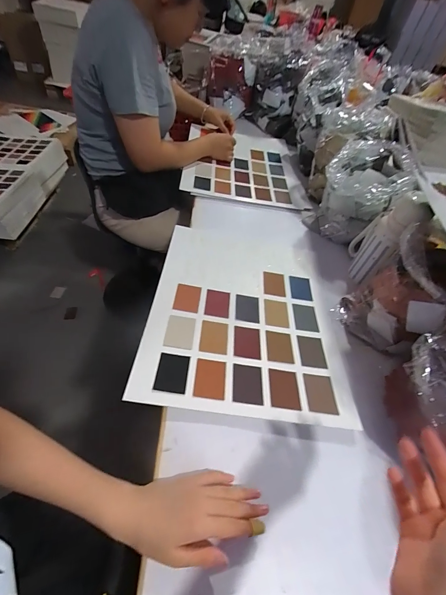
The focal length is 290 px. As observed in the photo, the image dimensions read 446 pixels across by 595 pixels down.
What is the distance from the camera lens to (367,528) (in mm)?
371

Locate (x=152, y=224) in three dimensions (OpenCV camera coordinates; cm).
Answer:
(-21.6, -22.5, 89.8)

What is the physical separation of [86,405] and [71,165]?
5.919 ft

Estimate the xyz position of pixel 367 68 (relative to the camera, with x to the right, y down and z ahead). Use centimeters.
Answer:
(85.7, -135.2, 173.1)

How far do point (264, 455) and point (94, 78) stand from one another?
832 millimetres

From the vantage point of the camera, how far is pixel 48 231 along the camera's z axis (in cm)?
168.8

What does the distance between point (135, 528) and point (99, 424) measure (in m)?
1.058

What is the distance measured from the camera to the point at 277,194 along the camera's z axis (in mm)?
885

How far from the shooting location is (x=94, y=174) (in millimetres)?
866

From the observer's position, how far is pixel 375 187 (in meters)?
0.655

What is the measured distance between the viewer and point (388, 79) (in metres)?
1.750

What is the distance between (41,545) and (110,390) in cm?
102.1

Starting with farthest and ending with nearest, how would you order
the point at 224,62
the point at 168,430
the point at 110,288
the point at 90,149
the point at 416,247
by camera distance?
the point at 110,288
the point at 224,62
the point at 90,149
the point at 416,247
the point at 168,430

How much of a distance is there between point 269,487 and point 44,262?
1647mm

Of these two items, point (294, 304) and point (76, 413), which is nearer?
point (294, 304)

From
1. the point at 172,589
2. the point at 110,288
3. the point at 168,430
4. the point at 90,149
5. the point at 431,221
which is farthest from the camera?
the point at 110,288

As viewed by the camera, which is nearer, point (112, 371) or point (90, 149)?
point (90, 149)

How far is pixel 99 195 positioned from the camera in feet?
3.020

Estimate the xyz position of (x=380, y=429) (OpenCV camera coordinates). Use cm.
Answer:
(24.6, 20.5, 45.6)

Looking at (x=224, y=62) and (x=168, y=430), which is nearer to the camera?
(x=168, y=430)

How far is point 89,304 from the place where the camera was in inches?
55.28

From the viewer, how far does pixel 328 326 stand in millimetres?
590

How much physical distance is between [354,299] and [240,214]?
1.173 feet
